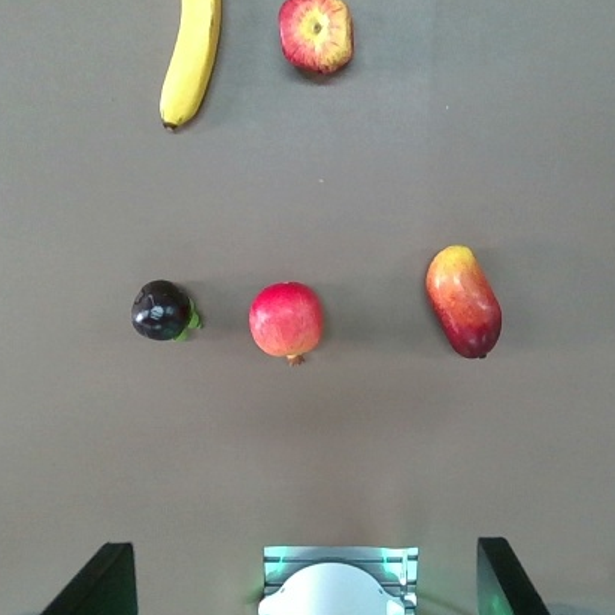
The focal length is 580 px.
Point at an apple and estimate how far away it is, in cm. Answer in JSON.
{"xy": [314, 15], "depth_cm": 50.1}
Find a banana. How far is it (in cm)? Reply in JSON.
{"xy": [200, 0], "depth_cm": 52.1}
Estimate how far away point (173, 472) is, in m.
0.699
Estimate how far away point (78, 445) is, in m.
0.688
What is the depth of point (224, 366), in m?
0.659
